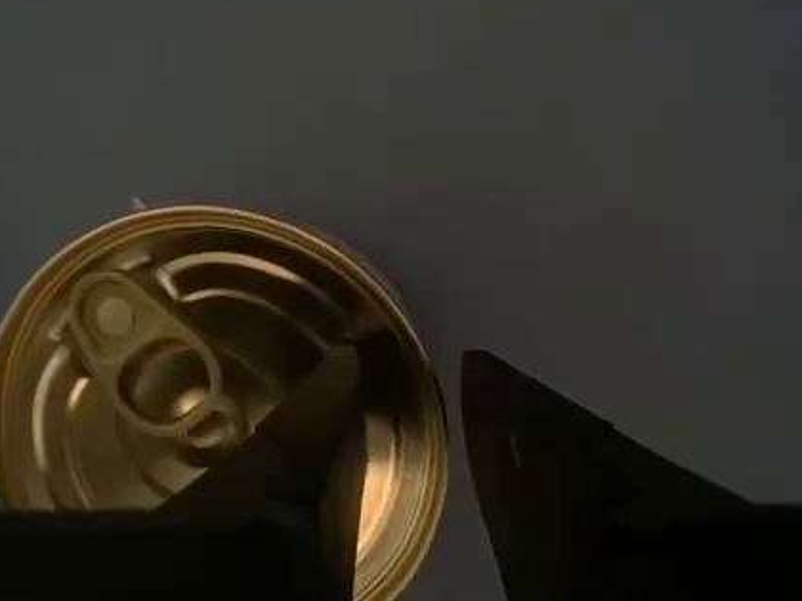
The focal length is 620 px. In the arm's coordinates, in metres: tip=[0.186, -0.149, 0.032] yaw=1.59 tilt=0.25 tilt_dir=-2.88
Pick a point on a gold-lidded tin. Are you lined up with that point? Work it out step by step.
Gold-lidded tin: pixel (256, 290)
Spot straight below the gripper: (418, 374)
Offset right in the picture ≈ -0.029 m
Offset up in the picture ≈ 0.015 m
Picture right, in the arm's axes = (cos(yaw), sin(yaw)) = (cos(1.59), sin(1.59)) = (-0.019, 1.000)
Picture up, in the arm's axes = (-sin(yaw), cos(yaw)) = (-1.000, -0.019)
Move = offset right × picture right + offset up × picture up = -0.029 × (-0.019, 1.000) + 0.015 × (-1.000, -0.019) = (-0.014, -0.029) m
New position = tip + move = (0.186, -0.149) + (-0.014, -0.029) = (0.172, -0.178) m
Distance to move = √((-0.014)² + (-0.029)²) = 0.032 m
Lined up (within 0.02 m)? 0.032 ≥ 0.02, so no
